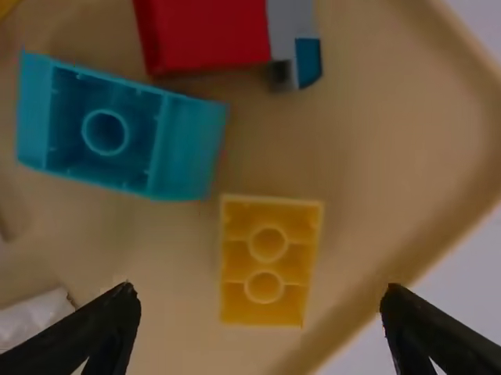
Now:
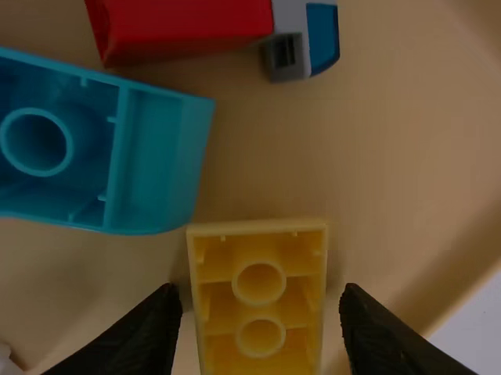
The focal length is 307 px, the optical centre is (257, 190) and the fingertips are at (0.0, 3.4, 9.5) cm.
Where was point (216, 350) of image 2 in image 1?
[228, 295]
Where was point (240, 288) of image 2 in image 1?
[253, 246]
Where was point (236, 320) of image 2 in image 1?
[245, 272]
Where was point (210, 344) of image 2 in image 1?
[224, 290]
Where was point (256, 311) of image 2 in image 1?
[263, 265]
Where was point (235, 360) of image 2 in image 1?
[242, 304]
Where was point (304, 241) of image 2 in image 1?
[303, 215]
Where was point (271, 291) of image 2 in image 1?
[275, 251]
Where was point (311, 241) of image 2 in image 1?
[309, 215]
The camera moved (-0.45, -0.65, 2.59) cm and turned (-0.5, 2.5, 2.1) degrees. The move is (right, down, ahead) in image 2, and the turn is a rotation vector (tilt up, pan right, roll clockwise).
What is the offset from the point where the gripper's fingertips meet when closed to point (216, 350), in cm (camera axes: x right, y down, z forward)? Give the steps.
In image 1: (228, 295)
Lens distortion: small
With the camera's turn undone = (228, 295) rotated by (0.5, -2.5, -2.1) degrees = (218, 294)
Shift in y = 294 - 350 = -56 px
Pixels from centre = 294 - 190 = 104 px
Depth = (focal length * move down - pixels from centre * move ahead) / shift = (307 * (-0.65) - 104 * 2.59) / (-56) = (-199.55 - 269.36) / (-56) = -468.91 / (-56) = 8.4 cm
Right of the camera = (x - centre x) * depth / focal length = (216 - 257) * 8.4 / 307 = -1.1 cm
Down from the camera = (y - centre y) * depth / focal length = (350 - 190) * 8.4 / 307 = 4.4 cm
Offset = (right, down, depth) - fingertips = (-1.1, 4.4, 8.4) - (0.0, 3.4, 9.5) = (-1.1, 1.0, -1.1) cm
Between the fingers? yes
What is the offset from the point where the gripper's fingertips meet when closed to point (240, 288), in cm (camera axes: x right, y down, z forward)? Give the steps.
In image 1: (253, 246)
Lens distortion: small
With the camera's turn undone = (253, 246) rotated by (0.5, -2.5, -2.1) degrees = (242, 244)
Shift in y = 244 - 288 = -44 px
Pixels from centre = 244 - 190 = 54 px
Depth = (focal length * move down - pixels from centre * move ahead) / shift = (307 * (-0.65) - 54 * 2.59) / (-44) = (-199.55 - 139.86) / (-44) = -339.41 / (-44) = 7.7 cm
Right of the camera = (x - centre x) * depth / focal length = (240 - 257) * 7.7 / 307 = -0.4 cm
Down from the camera = (y - centre y) * depth / focal length = (288 - 190) * 7.7 / 307 = 2.5 cm
Offset = (right, down, depth) - fingertips = (-0.4, 2.5, 7.7) - (0.0, 3.4, 9.5) = (-0.4, -0.9, -1.8) cm
Between the fingers? maybe
